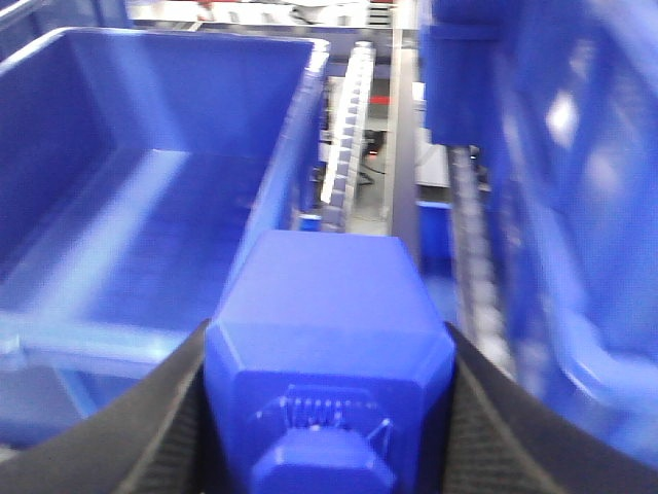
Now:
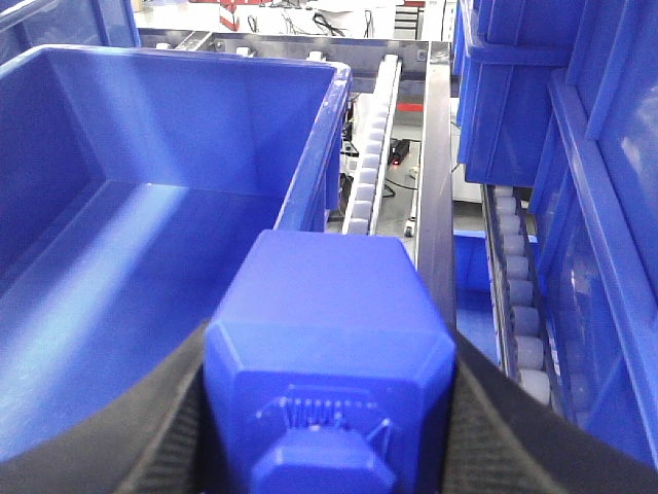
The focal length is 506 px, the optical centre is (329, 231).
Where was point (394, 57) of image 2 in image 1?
[365, 43]
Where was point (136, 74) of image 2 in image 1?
[145, 52]
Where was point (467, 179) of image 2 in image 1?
[429, 141]
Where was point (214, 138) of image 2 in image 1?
[212, 108]
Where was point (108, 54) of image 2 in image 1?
[121, 34]
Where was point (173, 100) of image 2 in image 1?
[177, 75]
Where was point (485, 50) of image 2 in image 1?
[440, 28]
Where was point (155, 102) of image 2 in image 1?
[161, 77]
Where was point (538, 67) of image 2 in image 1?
[482, 41]
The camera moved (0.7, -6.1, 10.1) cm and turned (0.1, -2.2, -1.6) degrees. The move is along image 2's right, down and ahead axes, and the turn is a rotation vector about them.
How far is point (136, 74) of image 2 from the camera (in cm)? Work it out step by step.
In image 1: (145, 52)
Lens distortion: small
Corrected for the turn = (145, 52) rotated by (-0.1, 2.2, 1.6) degrees = (172, 51)
Shift in x = 172 − 136 = 36 px
Pixels from centre = 172 − 329 = -157 px
Depth = (focal length × move right − pixels from centre × move ahead) ÷ shift = (506 × 0.7 − (-157) × 10.1) ÷ 36 = (354.2 − (-1585.7)) ÷ 36 = 1939.9 ÷ 36 = 53.9 cm
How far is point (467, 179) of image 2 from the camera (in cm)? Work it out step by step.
In image 1: (429, 141)
Lens distortion: small
Corrected for the turn = (429, 141) rotated by (-0.1, 2.2, 1.6) degrees = (452, 144)
Shift in y = 144 − 179 = -35 px
Pixels from centre = 144 − 231 = -87 px
Depth = (focal length × move down − pixels from centre × move ahead) ÷ shift = (506 × (-6.1) − (-87) × 10.1) ÷ (-35) = (-3086.6 − (-878.7)) ÷ (-35) = -2207.9 ÷ (-35) = 63.1 cm
